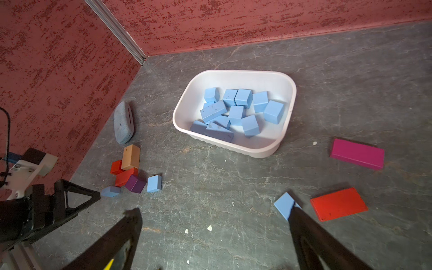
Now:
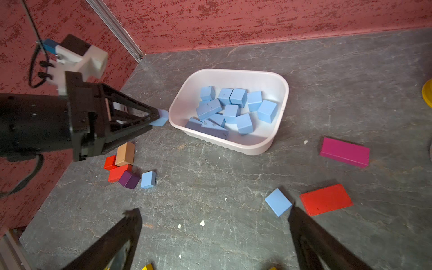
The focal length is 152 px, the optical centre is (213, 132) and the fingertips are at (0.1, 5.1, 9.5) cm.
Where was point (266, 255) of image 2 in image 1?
[276, 261]
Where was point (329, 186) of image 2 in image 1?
[341, 190]
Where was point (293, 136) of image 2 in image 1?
[302, 137]
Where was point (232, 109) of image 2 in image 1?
[237, 111]
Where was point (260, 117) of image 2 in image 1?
[267, 118]
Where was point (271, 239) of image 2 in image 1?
[281, 245]
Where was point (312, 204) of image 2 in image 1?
[324, 209]
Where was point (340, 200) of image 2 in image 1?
[354, 205]
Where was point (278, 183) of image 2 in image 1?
[287, 186]
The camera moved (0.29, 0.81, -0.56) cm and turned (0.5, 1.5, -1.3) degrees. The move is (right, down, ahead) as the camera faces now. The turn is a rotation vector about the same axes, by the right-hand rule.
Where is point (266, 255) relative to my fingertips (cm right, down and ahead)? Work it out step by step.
Match in image 1: (276, 261)
Lens distortion: small
Without the rotation = (276, 261) rotated by (-0.5, -1.5, 1.3) degrees = (269, 263)
Parallax in y = 263 − 255 = 8 px, too small to triangulate
Depth ≈ 23.2 cm
Right of the camera ≈ 8.1 cm
Down from the camera ≈ 17.5 cm
From the fingertips = (right, down, depth) − fingertips = (8.1, 17.5, 23.2) − (0.1, 5.1, 9.5) = (8.0, 12.4, 13.7) cm
Would closing now pinch that exact spot? no
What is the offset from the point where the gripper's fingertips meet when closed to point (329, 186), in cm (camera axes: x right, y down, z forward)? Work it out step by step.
Match in image 1: (341, 190)
Lens distortion: small
Without the rotation = (341, 190) rotated by (-0.5, -1.5, 1.3) degrees = (333, 193)
Parallax in y = 193 − 186 = 7 px, too small to triangulate
Depth ≈ 23.2 cm
Right of the camera ≈ 17.8 cm
Down from the camera ≈ 7.8 cm
From the fingertips = (right, down, depth) − fingertips = (17.8, 7.8, 23.2) − (0.1, 5.1, 9.5) = (17.7, 2.7, 13.7) cm
Would closing now pinch that exact spot? no
